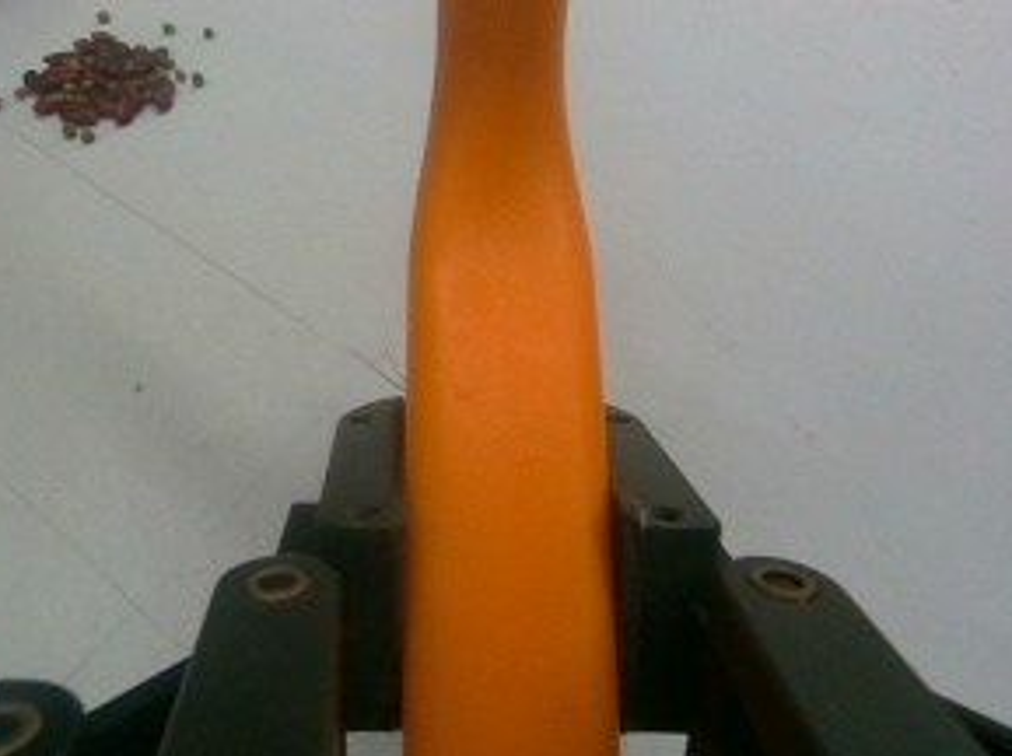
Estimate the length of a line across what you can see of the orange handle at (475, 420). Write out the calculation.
Real span ≈ 2.3 cm
Edges: (407, 420), (604, 420)
Apparent span = 604 - 407 = 197 px
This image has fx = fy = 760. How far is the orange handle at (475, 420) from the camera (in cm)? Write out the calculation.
Depth = focal length · real span / apparent span = 760 · 2.3 / 197 = 8.9 cm
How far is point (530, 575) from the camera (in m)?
0.080
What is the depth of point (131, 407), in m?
0.226
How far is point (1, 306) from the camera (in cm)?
24.6
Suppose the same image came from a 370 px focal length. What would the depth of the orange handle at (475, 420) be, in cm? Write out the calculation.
Depth = focal length · real span / apparent span = 370 · 2.3 / 197 = 4.3 cm
